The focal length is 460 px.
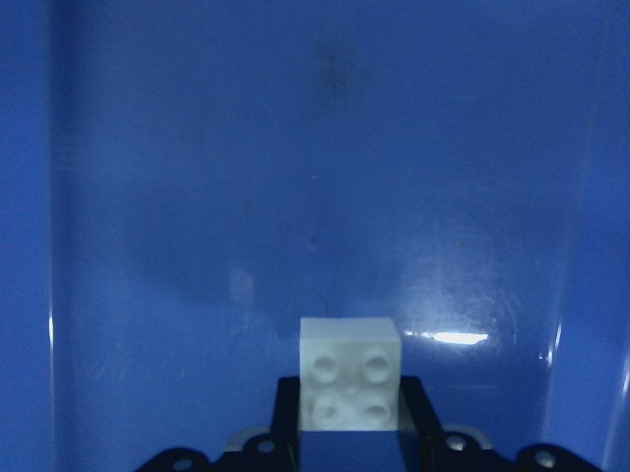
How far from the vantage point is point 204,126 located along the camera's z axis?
0.583 feet

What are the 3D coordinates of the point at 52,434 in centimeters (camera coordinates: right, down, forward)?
(-11.4, 8.5, 19.6)

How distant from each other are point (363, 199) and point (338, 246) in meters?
0.022

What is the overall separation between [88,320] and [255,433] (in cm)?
10.8

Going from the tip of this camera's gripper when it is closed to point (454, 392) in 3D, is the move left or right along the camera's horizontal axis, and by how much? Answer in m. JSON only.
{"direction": "right", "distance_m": 0.046}

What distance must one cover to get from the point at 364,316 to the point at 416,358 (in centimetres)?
2.9

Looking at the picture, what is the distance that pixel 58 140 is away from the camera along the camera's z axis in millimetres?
178

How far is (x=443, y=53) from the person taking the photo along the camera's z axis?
175 mm

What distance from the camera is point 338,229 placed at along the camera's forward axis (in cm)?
18.4

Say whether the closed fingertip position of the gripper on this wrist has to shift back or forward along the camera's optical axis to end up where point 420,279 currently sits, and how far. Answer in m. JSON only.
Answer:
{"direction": "forward", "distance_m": 0.028}

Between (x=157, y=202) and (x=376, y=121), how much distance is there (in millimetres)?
92

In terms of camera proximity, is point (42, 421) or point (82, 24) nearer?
point (82, 24)

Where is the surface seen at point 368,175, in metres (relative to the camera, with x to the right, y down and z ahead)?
(0.020, -0.025, 0.181)

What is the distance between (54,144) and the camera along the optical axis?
17.8 cm

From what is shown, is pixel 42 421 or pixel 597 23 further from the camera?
pixel 42 421

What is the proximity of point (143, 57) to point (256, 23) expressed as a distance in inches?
1.77

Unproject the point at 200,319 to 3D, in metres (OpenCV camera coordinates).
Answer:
(-0.049, 0.034, 0.190)

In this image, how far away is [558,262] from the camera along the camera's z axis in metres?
0.188

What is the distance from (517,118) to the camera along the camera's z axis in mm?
179

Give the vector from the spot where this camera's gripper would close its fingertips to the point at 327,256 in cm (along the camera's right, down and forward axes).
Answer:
(-0.8, -5.0, 2.5)

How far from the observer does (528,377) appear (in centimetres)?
19.6

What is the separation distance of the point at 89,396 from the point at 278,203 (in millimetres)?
116

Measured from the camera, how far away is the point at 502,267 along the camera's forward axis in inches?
7.40

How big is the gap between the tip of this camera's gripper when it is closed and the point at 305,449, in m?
0.049
